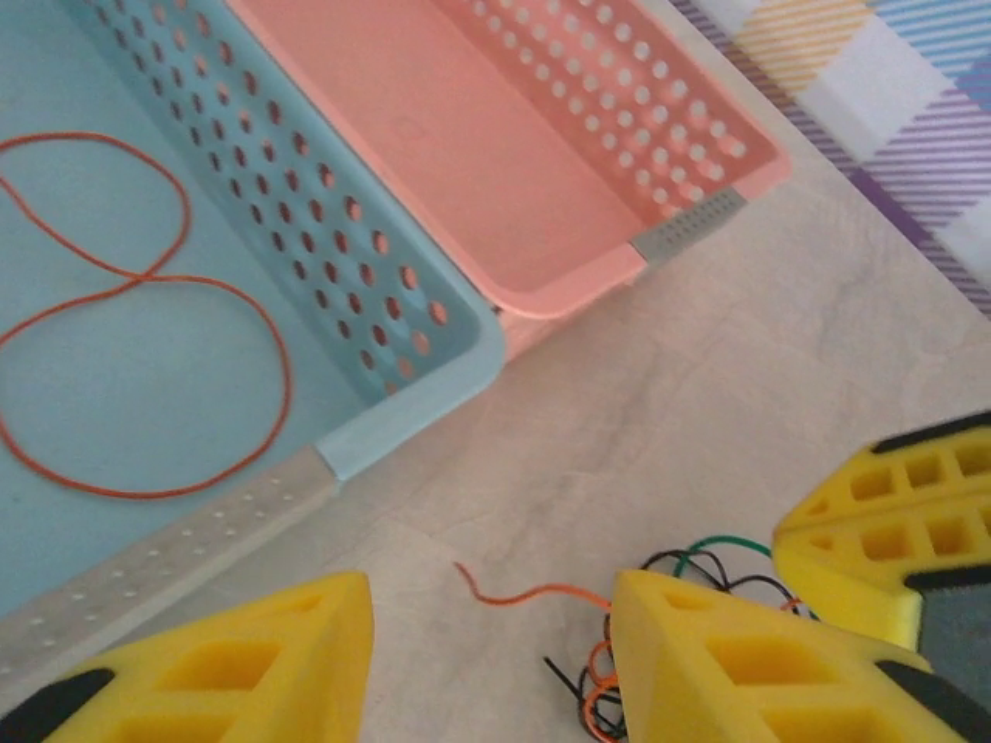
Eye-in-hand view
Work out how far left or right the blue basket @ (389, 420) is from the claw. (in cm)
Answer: 2.3 to the left
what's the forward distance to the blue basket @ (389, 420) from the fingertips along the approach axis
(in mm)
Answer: 56
